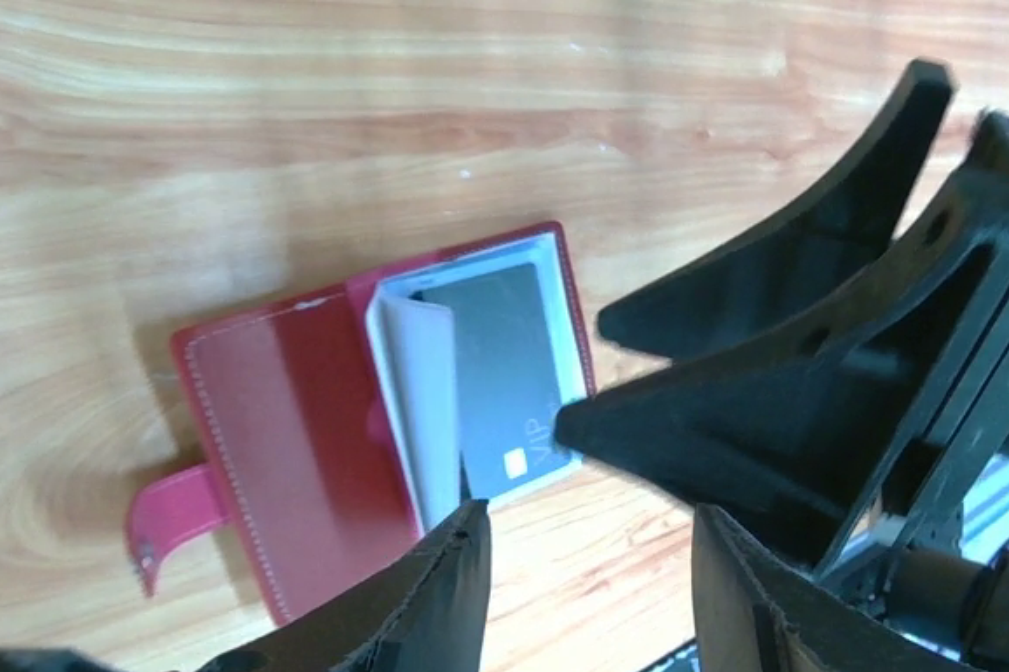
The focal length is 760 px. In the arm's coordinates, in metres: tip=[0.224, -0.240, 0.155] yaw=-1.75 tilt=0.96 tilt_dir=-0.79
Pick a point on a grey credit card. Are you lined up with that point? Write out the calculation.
Grey credit card: at (503, 344)
Where the gripper would land if it went straight down: (328, 425)
Error right in the image ≈ 0.066 m
Error up in the image ≈ 0.026 m
Image right, in the arm's axes = (cos(yaw), sin(yaw)) = (cos(-1.75), sin(-1.75)) = (-0.178, -0.984)
Image up, in the arm's axes = (-sin(yaw), cos(yaw)) = (0.984, -0.178)
Move = error right × image right + error up × image up = 0.066 × (-0.178, -0.984) + 0.026 × (0.984, -0.178) = (0.014, -0.070) m
New position = tip + move = (0.224, -0.240) + (0.014, -0.070) = (0.238, -0.310) m
Length of the move = √(0.014² + (-0.070)²) = 0.071 m
Lined up (within 0.02 m)? 0.071 ≥ 0.02, so no
